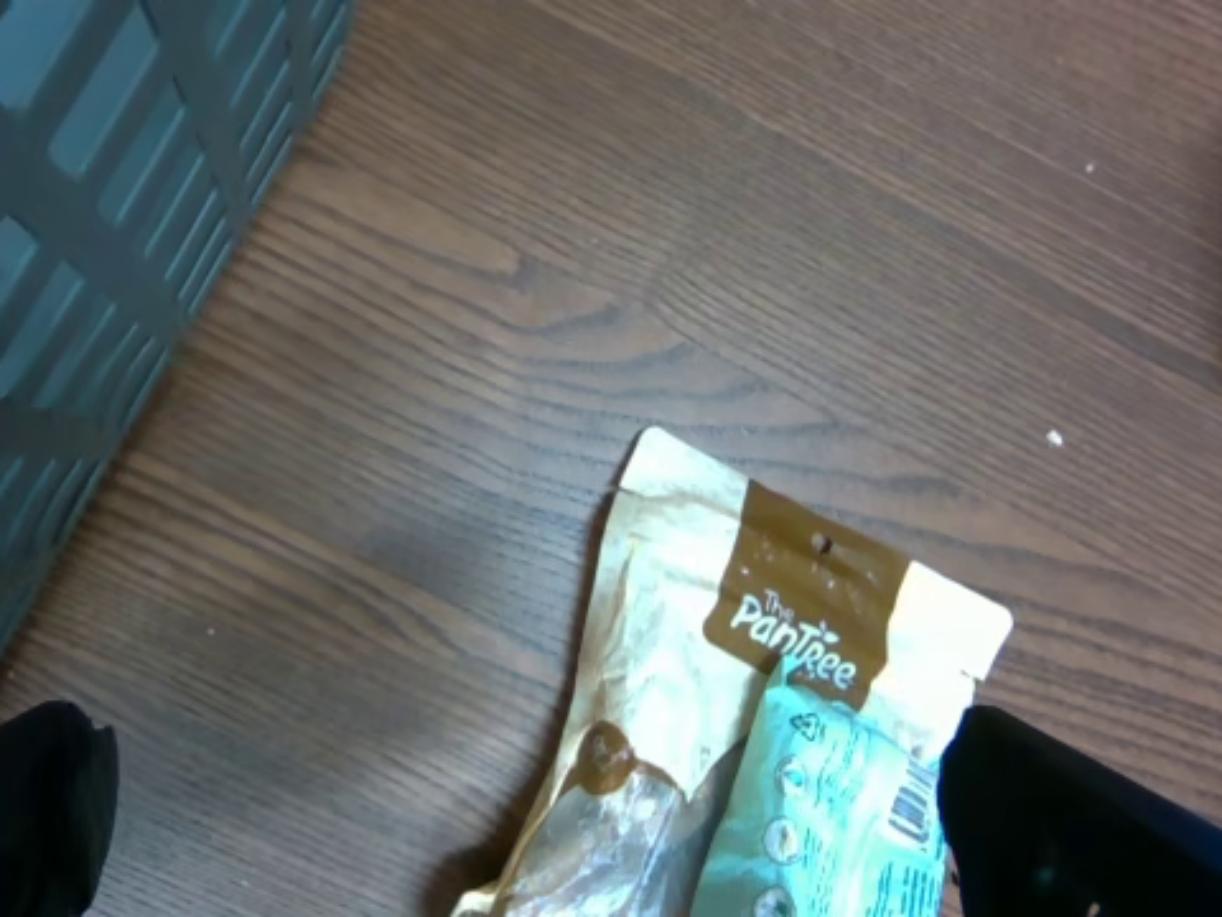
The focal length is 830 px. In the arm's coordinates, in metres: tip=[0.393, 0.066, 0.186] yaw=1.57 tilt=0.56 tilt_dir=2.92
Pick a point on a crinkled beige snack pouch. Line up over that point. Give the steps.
Crinkled beige snack pouch: at (742, 584)
Where the gripper would land: (422, 606)
Gap right in the picture ≈ 0.107 m
Gap up in the picture ≈ 0.008 m
Picture right, in the arm's axes = (cos(yaw), sin(yaw)) = (cos(1.57), sin(1.57)) = (0.001, 1.000)
Picture up, in the arm's axes = (-sin(yaw), cos(yaw)) = (-1.000, 0.001)
Move = gap right × picture right + gap up × picture up = 0.107 × (0.001, 1.000) + 0.008 × (-1.000, 0.001) = (-0.008, 0.107) m
Target = tip + move = (0.393, 0.066) + (-0.008, 0.107) = (0.385, 0.173) m
Distance to move = √((-0.008)² + 0.107²) = 0.107 m
Already lined up (within 0.02 m)? 0.107 ≥ 0.02, so no
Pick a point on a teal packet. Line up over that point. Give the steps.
Teal packet: at (828, 844)
Where the gripper would land: (422, 606)
Gap right in the picture ≈ 0.122 m
Gap up in the picture ≈ -0.069 m
Picture right, in the arm's axes = (cos(yaw), sin(yaw)) = (cos(1.57), sin(1.57)) = (0.001, 1.000)
Picture up, in the arm's axes = (-sin(yaw), cos(yaw)) = (-1.000, 0.001)
Move = gap right × picture right + gap up × picture up = 0.122 × (0.001, 1.000) + (-0.069) × (-1.000, 0.001) = (0.069, 0.122) m
Target = tip + move = (0.393, 0.066) + (0.069, 0.122) = (0.462, 0.188) m
Distance to move = √(0.069² + 0.122²) = 0.140 m
Already lined up (within 0.02 m)? 0.140 ≥ 0.02, so no
